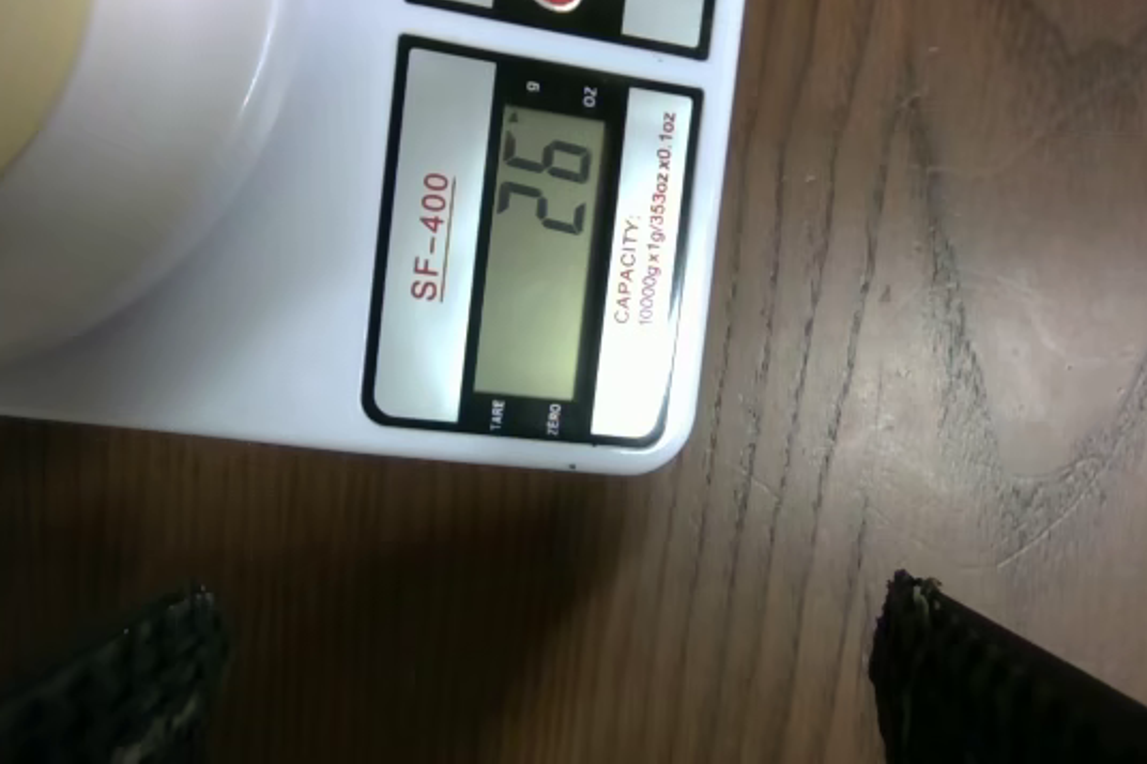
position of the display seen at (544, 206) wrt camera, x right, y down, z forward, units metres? (-0.002, -0.032, 0.127)
